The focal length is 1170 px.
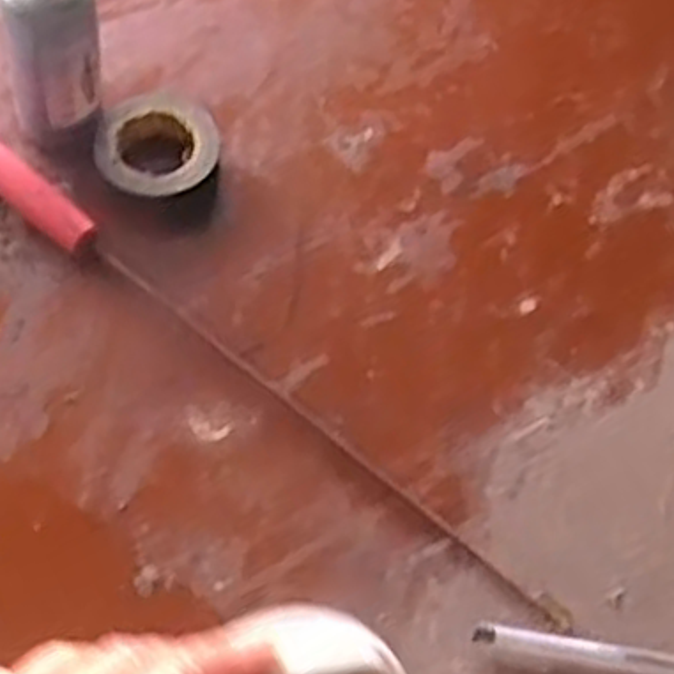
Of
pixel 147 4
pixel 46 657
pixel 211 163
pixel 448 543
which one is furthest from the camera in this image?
pixel 147 4

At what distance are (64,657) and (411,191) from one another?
11.25 inches

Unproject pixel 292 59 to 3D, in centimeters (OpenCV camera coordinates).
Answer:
(-2.3, -13.6, 59.2)

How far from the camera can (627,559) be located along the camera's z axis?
1.577ft

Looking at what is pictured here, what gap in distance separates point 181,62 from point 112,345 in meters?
0.16

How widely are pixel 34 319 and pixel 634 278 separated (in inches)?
10.45

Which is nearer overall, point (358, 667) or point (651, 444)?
point (358, 667)

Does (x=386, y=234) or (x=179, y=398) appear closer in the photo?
(x=179, y=398)

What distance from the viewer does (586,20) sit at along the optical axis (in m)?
0.64

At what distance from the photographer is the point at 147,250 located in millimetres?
516

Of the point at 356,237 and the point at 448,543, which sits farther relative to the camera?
the point at 356,237

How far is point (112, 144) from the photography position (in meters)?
0.53

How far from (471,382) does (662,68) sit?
0.696ft

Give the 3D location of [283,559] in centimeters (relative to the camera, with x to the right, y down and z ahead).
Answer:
(-2.1, 8.7, 45.5)

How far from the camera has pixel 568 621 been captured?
1.502ft

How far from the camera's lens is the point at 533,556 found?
47.5 centimetres

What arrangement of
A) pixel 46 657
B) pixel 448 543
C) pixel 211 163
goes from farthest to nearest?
pixel 211 163
pixel 448 543
pixel 46 657

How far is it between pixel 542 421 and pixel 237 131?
7.75 inches

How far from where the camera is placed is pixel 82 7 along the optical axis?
486 mm

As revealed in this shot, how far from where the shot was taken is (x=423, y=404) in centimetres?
50.3

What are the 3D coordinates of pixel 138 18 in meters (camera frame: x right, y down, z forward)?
(-0.100, -0.160, 0.597)

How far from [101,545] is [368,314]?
15.7 centimetres

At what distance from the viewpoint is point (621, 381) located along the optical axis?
0.52 m
